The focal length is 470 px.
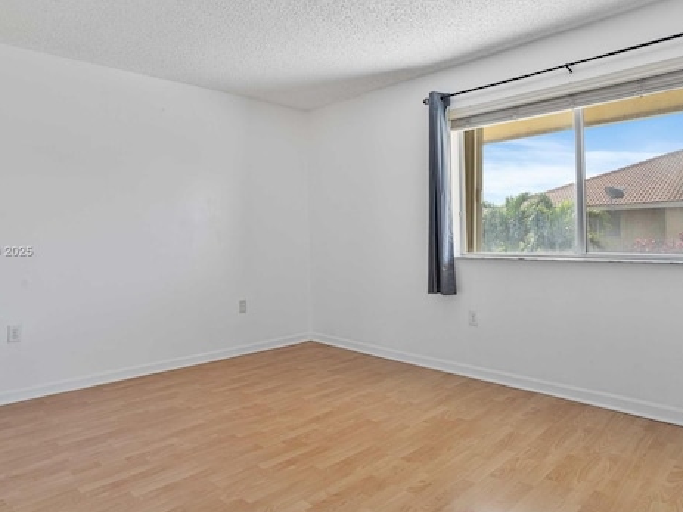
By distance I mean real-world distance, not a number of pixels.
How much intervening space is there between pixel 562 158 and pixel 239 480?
2.80m

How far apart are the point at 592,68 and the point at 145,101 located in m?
3.16

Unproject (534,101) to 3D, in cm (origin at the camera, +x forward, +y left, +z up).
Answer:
(326, -131, 106)

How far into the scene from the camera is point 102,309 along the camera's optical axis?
3367 mm

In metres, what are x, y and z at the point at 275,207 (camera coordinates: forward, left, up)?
(4.54, 0.66, 0.48)

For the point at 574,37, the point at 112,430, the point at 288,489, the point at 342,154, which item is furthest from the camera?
the point at 342,154

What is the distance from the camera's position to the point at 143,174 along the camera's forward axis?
360 centimetres

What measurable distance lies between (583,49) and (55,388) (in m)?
4.11

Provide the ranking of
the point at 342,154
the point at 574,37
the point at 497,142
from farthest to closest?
the point at 342,154, the point at 497,142, the point at 574,37

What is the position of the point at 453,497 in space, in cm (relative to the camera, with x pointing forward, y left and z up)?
(192, -45, -98)

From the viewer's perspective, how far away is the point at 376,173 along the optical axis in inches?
165

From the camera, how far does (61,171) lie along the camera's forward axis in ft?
10.4

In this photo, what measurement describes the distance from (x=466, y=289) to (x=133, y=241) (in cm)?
259

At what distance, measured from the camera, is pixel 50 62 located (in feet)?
10.3

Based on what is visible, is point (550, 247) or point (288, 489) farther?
point (550, 247)

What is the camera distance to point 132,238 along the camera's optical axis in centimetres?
353

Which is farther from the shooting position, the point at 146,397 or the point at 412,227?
the point at 412,227

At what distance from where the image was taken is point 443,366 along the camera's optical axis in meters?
3.73

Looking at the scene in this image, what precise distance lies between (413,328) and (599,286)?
4.71 feet

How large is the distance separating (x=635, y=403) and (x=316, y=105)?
355 centimetres

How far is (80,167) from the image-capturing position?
10.7 ft

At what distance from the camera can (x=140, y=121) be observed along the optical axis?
358 cm

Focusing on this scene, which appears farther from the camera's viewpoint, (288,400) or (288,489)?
(288,400)
